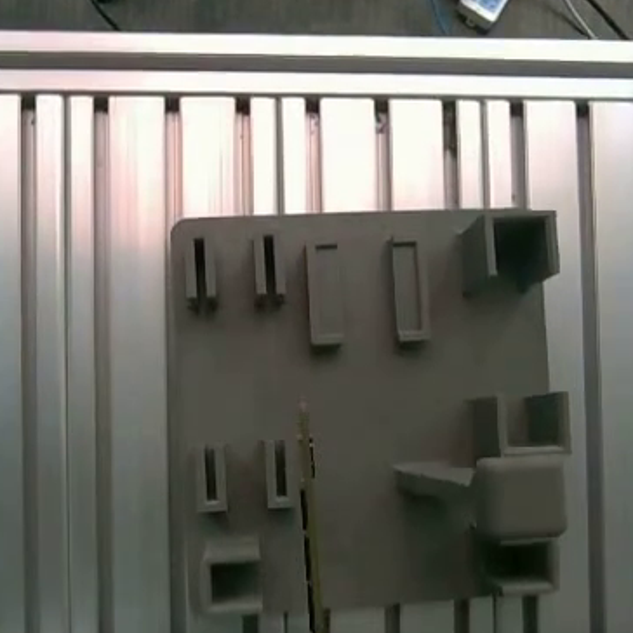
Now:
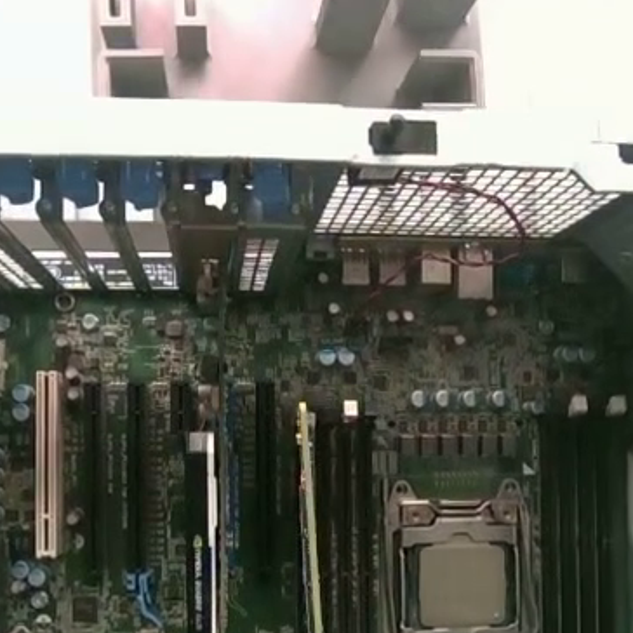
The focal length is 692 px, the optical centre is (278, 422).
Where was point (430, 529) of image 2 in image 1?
out of view
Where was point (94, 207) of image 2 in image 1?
out of view
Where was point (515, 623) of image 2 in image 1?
out of view
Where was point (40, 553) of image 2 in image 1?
out of view
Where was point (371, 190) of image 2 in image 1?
out of view
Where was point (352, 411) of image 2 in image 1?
out of view
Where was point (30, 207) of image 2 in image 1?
out of view
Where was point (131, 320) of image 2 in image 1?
out of view
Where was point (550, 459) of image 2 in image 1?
out of view
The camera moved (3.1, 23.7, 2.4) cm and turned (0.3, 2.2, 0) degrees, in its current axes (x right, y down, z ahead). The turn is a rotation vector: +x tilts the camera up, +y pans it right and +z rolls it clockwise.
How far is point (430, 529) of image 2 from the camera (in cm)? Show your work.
Same point in image 1: out of view, so can't triangulate
Depth by eye ≈ 33.9 cm
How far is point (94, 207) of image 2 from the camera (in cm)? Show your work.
Same point in image 1: out of view, so can't triangulate
Depth by eye ≈ 23.0 cm
